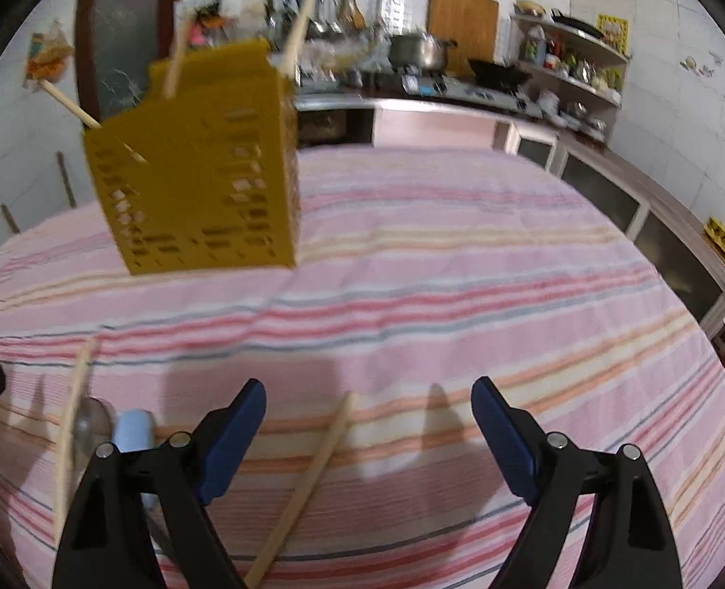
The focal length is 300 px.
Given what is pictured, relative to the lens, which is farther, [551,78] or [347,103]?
[551,78]

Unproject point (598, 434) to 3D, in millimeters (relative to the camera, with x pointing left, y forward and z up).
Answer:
(-132, 111, -78)

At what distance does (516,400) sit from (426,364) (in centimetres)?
5.3

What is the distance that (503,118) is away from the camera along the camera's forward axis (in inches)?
36.29

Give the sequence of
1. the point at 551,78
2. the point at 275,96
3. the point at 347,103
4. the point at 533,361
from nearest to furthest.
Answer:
the point at 275,96 → the point at 533,361 → the point at 347,103 → the point at 551,78

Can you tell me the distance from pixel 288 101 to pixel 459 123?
3.487 ft

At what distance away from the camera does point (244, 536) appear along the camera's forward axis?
0.083 metres

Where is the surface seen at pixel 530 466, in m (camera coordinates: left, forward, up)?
(-0.046, 0.062, -0.048)

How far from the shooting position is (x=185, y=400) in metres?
0.124

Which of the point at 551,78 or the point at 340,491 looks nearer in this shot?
the point at 340,491

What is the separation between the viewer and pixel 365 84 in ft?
3.598

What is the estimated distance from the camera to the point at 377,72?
1.033 metres

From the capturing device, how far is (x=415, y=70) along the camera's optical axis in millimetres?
880

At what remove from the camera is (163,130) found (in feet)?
0.403

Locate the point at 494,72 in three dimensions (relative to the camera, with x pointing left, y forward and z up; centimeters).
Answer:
(-57.6, 92.9, 98.5)

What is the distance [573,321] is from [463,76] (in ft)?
5.122

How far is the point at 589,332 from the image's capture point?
16.1 centimetres

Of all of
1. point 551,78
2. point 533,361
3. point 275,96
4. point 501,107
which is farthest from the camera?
point 551,78

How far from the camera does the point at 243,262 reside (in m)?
0.194

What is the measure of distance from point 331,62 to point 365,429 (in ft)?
4.796

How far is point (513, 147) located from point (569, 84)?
0.971m

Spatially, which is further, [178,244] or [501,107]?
[501,107]

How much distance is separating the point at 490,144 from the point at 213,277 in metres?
1.262
